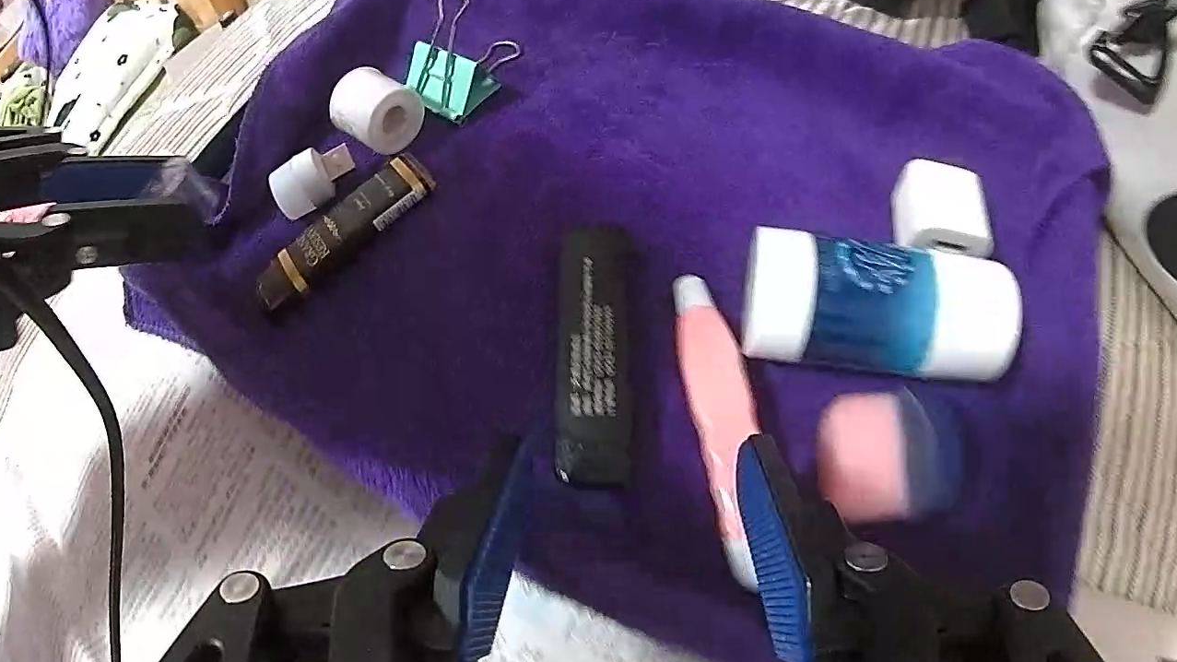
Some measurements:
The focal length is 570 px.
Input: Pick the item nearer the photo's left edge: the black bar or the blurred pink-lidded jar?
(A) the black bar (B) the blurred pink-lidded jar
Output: A
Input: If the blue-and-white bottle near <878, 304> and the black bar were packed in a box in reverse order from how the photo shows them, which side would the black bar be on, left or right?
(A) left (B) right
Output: B
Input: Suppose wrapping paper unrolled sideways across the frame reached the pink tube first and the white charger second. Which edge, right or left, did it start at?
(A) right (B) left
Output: B
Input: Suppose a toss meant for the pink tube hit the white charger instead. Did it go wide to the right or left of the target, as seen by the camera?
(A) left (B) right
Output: B
